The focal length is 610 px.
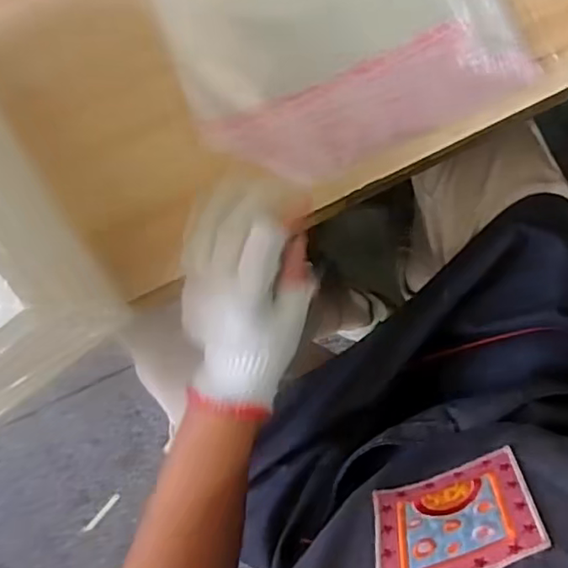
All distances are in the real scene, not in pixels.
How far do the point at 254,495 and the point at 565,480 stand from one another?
12.97 inches

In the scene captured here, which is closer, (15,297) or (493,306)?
(15,297)

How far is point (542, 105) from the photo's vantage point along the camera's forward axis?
1.536 feet

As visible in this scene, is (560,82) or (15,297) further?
(560,82)

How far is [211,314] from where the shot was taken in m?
0.42

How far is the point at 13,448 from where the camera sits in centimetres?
150.7

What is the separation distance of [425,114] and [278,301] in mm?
197

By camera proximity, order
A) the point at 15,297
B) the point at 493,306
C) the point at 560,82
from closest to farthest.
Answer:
the point at 15,297 → the point at 560,82 → the point at 493,306

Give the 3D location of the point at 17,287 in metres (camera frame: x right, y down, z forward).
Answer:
(-0.134, 0.002, 0.349)

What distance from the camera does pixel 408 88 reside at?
47.5 centimetres

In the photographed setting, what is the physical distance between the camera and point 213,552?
424 mm

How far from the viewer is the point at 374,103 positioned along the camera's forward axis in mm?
478

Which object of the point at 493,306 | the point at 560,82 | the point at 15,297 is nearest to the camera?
the point at 15,297

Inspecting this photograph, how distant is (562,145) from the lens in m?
1.09

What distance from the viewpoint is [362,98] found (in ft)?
1.57

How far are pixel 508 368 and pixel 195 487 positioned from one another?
273 millimetres

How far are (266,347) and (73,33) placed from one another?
34.8cm

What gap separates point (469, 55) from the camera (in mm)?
464

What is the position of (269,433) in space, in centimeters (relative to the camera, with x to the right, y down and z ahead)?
(-0.7, 13.6, 55.9)

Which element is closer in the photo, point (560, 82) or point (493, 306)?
point (560, 82)

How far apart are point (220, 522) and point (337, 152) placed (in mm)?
283

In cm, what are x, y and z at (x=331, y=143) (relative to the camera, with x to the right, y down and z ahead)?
(4.1, -10.9, 47.7)
